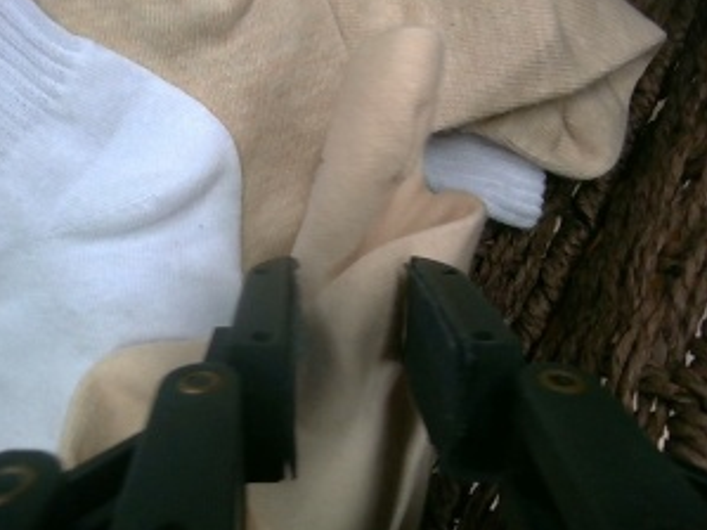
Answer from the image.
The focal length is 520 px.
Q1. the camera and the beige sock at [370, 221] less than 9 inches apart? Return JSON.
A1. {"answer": true}

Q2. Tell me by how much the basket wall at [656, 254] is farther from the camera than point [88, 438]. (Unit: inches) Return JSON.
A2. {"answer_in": 1.6}

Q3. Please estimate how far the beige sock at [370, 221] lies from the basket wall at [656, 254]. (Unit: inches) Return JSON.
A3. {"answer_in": 2.8}

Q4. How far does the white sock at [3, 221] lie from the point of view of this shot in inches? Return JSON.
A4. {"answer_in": 3.9}

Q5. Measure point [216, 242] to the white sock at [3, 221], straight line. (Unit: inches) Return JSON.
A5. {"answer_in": 1.7}

